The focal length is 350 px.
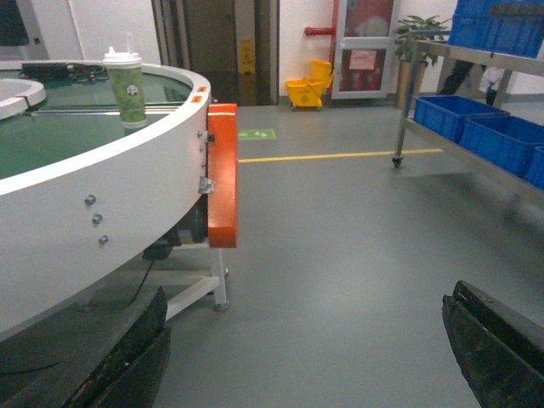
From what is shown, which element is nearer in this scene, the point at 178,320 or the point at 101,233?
the point at 101,233

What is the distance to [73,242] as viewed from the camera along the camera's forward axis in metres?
0.623

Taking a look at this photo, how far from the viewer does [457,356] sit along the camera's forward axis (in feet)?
0.366

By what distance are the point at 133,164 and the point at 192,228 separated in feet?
1.185

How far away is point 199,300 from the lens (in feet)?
4.806

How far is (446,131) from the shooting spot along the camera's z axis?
2075 mm

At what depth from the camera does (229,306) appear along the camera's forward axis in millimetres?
1438

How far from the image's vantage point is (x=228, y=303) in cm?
143.5

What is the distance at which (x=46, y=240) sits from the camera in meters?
0.582

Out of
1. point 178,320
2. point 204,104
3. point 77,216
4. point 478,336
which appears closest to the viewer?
point 478,336

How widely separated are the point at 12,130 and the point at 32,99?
25.7 cm

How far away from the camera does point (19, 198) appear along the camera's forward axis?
534 mm

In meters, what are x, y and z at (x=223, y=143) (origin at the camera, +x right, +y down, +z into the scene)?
(-0.169, -0.205, 1.015)

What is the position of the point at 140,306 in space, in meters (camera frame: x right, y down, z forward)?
(-0.036, 0.024, 0.088)

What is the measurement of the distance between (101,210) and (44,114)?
0.585m

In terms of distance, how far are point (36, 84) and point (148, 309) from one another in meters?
1.473

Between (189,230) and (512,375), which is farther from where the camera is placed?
(189,230)

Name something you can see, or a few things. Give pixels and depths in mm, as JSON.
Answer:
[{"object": "green paper cup", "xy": [126, 85], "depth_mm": 853}]
